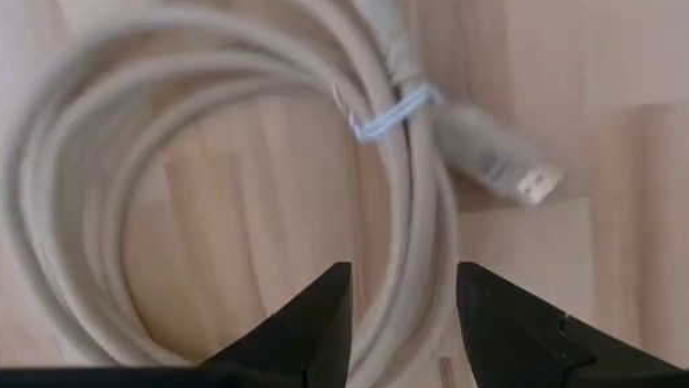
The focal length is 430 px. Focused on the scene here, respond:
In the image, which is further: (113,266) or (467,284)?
(113,266)

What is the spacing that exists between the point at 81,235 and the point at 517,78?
0.519ft

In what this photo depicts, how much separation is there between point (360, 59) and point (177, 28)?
0.061 m

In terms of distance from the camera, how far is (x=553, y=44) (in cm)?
12.6

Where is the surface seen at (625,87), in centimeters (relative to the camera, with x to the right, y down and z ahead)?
(8.4, -3.2, 12.5)

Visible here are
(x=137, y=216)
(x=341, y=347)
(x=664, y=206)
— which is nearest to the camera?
(x=341, y=347)

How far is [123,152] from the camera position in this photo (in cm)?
15.3

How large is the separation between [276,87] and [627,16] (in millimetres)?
107

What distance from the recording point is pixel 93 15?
147 millimetres

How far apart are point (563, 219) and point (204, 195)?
0.391ft

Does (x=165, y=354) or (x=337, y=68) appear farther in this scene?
(x=165, y=354)

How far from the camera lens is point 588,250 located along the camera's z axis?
134 mm

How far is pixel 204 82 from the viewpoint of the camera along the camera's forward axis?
0.474 ft

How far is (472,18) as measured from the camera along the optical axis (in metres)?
0.128

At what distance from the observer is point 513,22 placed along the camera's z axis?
12.7 cm

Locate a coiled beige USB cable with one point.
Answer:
[225,166]

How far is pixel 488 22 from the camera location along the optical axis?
0.128m

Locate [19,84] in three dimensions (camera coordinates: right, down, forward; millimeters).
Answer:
(-111, -37, 155)
